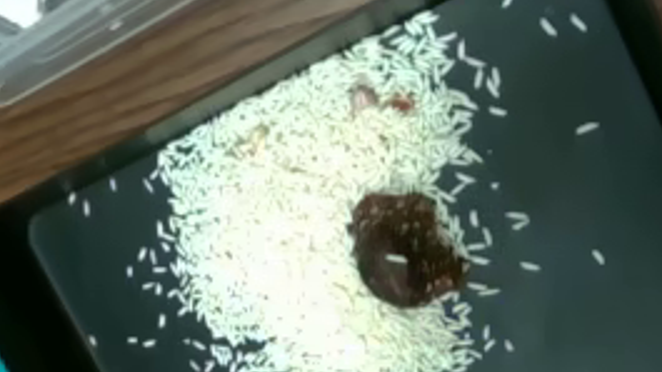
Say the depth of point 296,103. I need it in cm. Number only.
29.8
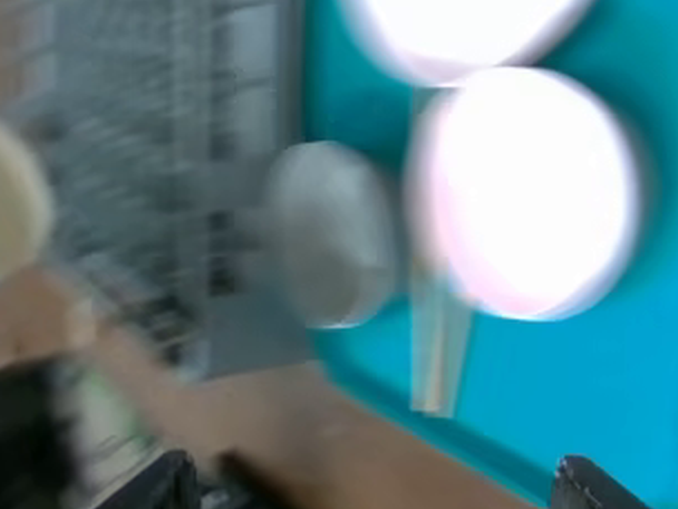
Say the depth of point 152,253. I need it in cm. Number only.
70.2
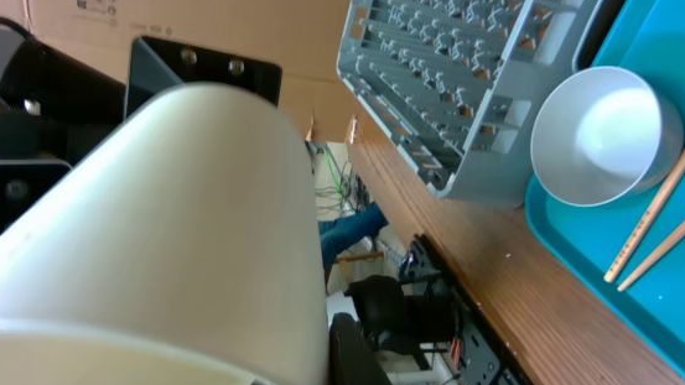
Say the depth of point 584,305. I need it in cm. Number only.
40.2
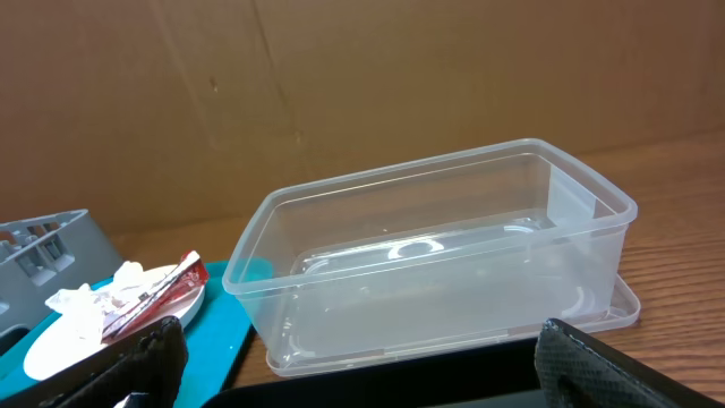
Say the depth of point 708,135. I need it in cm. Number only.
54.8
